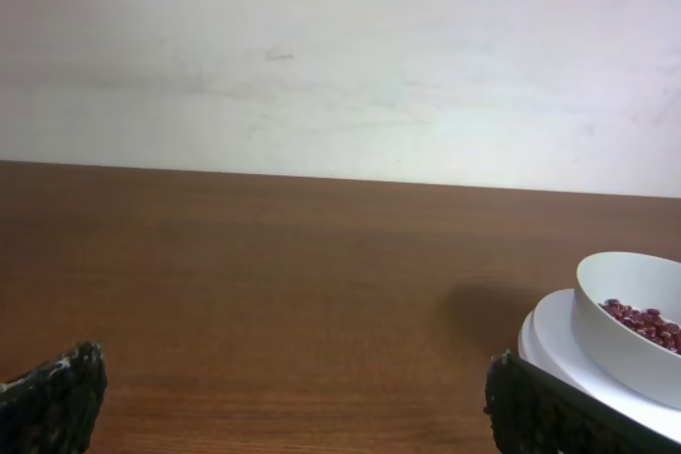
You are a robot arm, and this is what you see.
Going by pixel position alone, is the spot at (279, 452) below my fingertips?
Yes.
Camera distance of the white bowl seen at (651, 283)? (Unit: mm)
Approximately 310 mm.
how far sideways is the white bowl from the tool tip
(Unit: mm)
267 mm right.
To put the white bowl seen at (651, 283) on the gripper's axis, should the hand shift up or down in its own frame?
Down.
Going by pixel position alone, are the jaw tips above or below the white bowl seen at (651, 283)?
Below.
